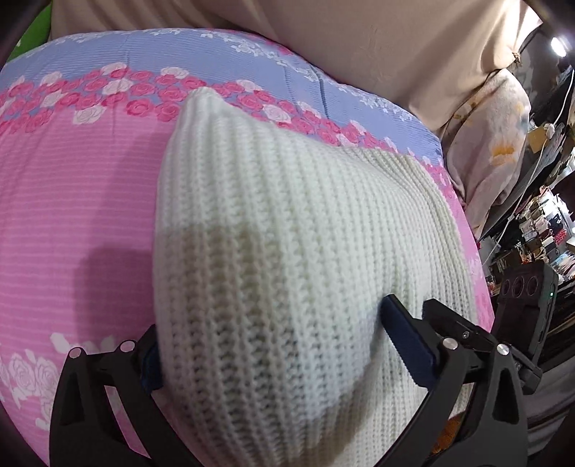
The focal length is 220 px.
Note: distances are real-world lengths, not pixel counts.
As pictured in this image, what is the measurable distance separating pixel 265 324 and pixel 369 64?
2.145 feet

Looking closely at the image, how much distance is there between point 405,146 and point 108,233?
555mm

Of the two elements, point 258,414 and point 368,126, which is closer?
point 258,414

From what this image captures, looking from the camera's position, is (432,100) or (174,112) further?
(432,100)

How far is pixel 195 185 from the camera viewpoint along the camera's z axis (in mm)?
85

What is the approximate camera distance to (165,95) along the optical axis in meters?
0.180

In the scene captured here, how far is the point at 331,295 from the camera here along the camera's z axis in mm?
87

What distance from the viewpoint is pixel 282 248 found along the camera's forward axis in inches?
3.29

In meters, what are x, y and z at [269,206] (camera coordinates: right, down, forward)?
(-0.007, -0.012, 0.087)

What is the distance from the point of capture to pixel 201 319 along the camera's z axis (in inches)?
2.76

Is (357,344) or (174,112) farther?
(174,112)

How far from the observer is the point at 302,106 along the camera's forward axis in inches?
11.50

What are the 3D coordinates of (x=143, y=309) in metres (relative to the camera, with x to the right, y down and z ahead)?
(-0.080, 0.040, 0.103)

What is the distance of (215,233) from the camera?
0.258ft

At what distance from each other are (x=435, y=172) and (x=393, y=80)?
0.977ft

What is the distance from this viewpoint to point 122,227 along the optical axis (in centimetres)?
11.5

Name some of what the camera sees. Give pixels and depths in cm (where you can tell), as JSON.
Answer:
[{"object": "floral cloth", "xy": [495, 151]}, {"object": "folded white knit sweater", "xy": [287, 234], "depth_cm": 8.6}, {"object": "pink rose-print bedsheet", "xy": [72, 198]}]

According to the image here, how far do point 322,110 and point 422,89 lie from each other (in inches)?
18.22
